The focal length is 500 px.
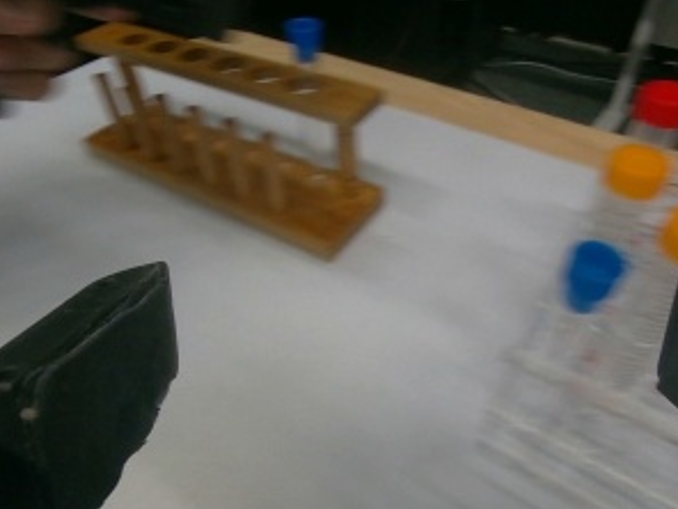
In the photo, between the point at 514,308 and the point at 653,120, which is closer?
the point at 653,120

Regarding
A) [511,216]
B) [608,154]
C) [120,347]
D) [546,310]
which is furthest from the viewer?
[608,154]

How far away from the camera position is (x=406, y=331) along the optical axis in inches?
10.62

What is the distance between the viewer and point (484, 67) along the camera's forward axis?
1.826 meters

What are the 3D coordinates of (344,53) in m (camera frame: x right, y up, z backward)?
(0.020, 0.638, -1.582)

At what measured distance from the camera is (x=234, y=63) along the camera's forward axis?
0.333m

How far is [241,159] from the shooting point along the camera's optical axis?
1.030ft

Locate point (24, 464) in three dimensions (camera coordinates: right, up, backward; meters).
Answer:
(-0.035, -0.024, -0.057)

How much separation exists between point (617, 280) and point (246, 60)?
269 mm

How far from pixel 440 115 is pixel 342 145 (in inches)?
8.04

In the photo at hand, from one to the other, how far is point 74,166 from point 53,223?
0.232 ft

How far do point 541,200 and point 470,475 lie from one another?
0.672 feet

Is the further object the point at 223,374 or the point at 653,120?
the point at 223,374

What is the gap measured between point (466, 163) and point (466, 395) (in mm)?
198

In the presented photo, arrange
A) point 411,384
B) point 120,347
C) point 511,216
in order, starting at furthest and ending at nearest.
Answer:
point 511,216 > point 411,384 > point 120,347

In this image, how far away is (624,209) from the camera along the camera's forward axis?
17.4 centimetres

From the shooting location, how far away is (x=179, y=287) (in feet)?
0.994

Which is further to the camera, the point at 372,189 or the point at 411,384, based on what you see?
the point at 372,189

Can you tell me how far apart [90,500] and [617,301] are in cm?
19.1

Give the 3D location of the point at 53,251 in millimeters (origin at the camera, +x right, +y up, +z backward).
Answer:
(-186, 2, -333)

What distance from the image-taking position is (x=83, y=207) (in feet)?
1.195

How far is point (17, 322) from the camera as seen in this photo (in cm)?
29.1

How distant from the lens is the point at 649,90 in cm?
19.2
